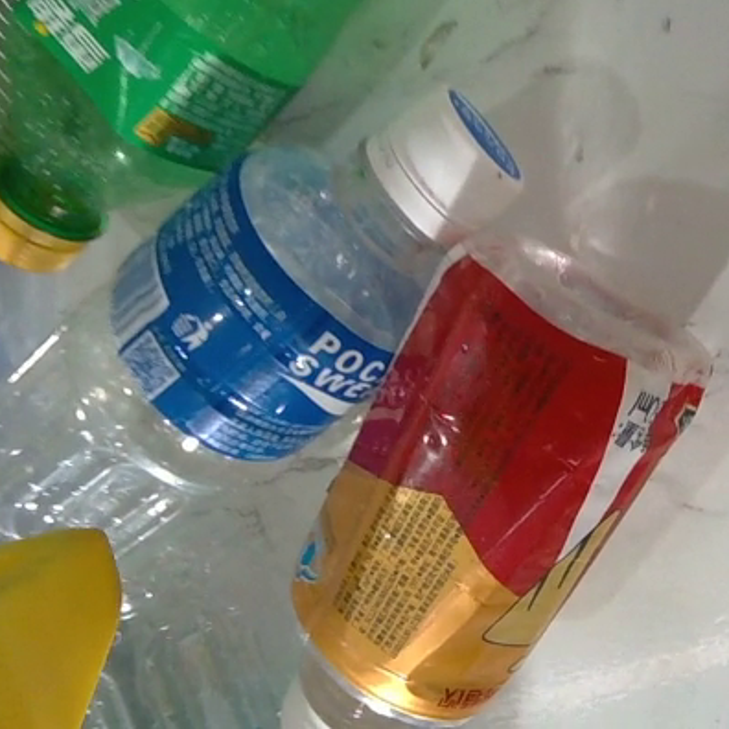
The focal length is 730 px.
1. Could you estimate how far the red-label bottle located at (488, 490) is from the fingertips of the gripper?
4.0 cm
